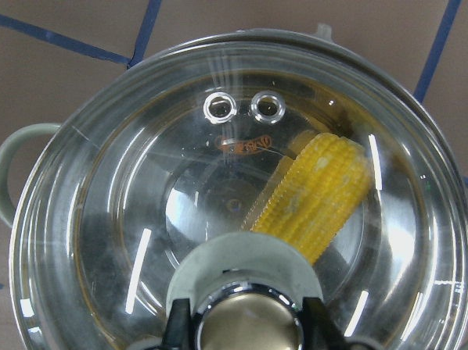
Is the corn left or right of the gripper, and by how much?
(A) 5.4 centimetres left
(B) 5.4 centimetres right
B
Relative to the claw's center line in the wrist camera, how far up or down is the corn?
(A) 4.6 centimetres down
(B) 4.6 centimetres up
B
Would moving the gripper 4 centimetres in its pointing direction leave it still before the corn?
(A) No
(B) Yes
B
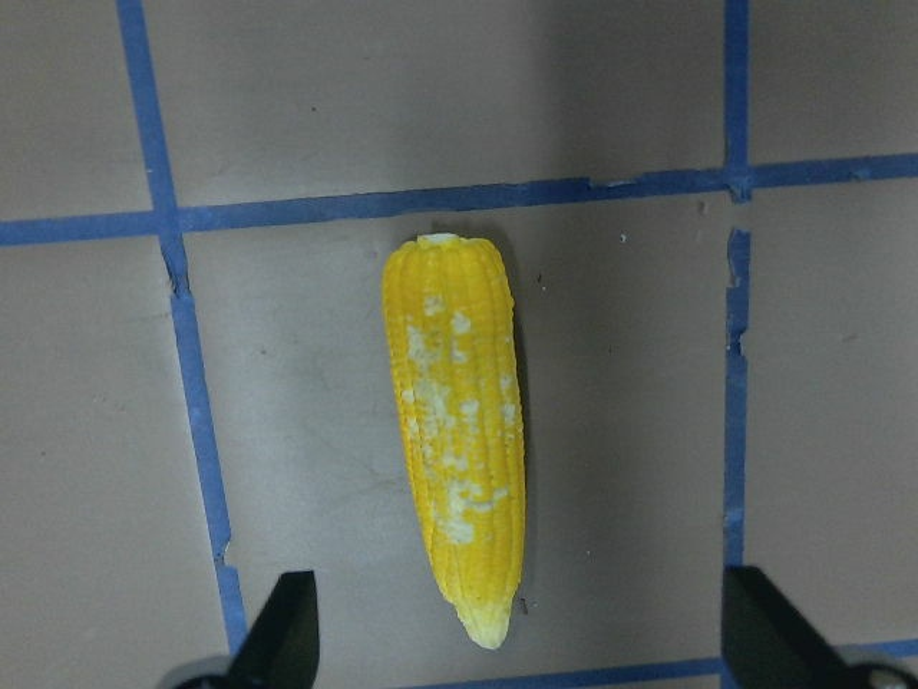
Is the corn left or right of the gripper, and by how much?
1.6 centimetres left
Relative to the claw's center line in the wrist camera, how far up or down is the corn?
1.6 centimetres up
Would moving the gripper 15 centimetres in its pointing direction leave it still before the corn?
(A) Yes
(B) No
B
